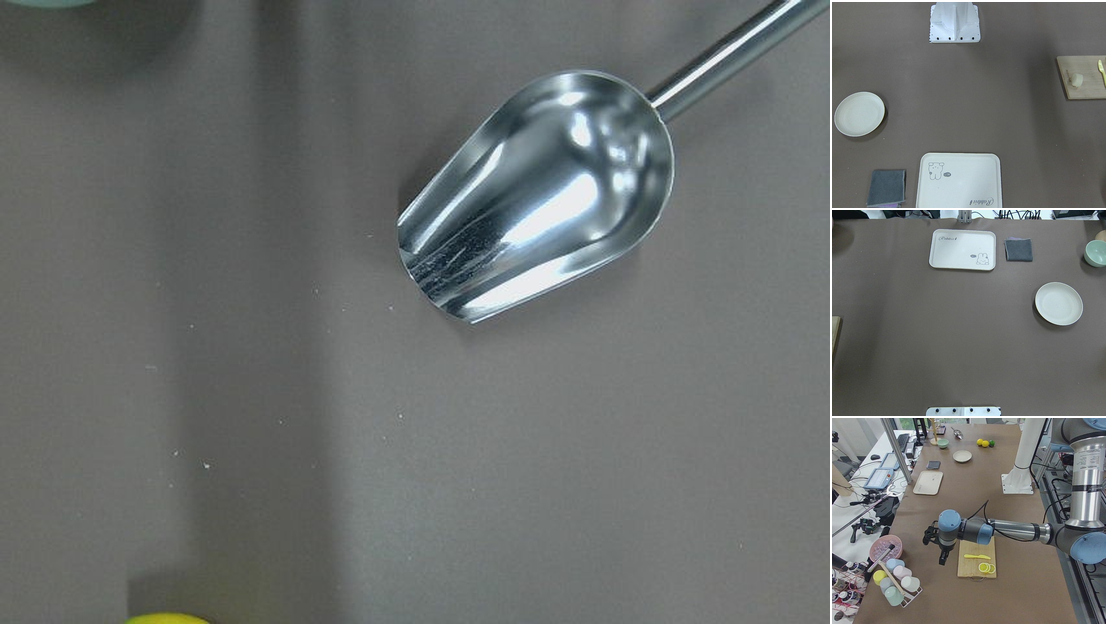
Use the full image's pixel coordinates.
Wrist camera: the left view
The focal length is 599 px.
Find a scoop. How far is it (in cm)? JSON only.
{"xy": [545, 195], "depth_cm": 31.6}
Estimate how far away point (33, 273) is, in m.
0.343
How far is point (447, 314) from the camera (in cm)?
34.4
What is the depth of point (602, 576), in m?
0.357
